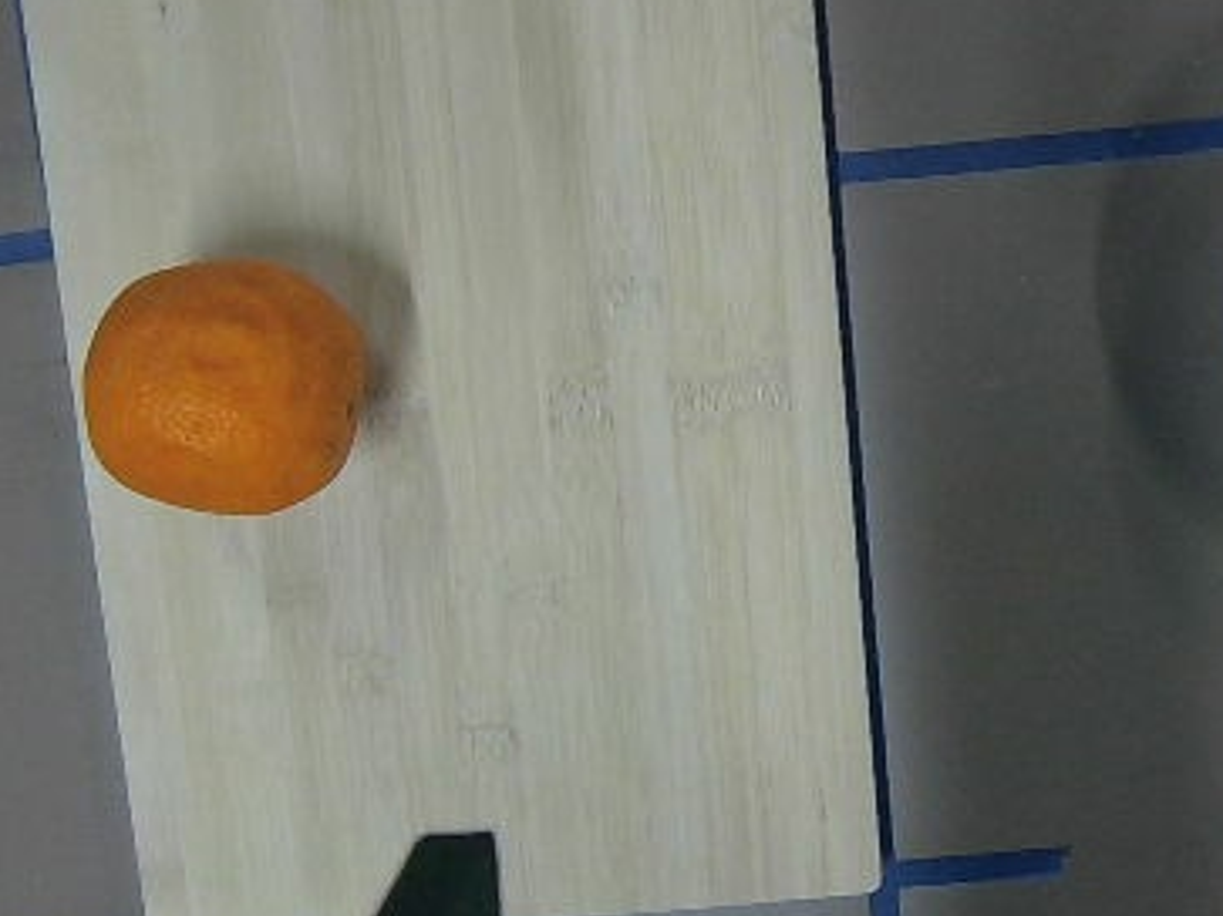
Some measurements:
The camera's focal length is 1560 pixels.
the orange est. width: 7.9cm
